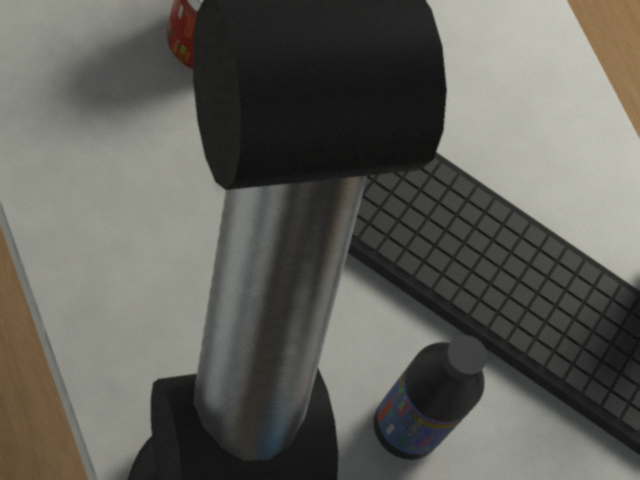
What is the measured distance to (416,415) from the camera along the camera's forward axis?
1.116m

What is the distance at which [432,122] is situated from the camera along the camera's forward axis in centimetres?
73.3

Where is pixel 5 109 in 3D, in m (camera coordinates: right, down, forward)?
(-0.266, -0.110, 1.250)

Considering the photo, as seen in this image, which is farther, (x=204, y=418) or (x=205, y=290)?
(x=205, y=290)

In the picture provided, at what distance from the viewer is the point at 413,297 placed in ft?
4.116

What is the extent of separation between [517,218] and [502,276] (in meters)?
0.060

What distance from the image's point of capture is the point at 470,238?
127.6 cm

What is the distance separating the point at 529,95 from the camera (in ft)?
4.522

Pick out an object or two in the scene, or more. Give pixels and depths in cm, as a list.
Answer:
- bottle [431, 397]: 109.1 cm

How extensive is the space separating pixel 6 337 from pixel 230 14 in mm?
1365

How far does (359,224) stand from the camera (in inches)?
49.53

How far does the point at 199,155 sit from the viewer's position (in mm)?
1272

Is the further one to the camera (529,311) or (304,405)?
(529,311)

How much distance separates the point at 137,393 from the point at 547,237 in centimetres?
38.8

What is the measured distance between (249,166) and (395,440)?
0.500 meters

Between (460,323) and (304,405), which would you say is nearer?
(304,405)

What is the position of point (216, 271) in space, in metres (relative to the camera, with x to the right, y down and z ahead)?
(-0.060, 0.018, 0.852)

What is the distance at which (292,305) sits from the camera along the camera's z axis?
834 mm
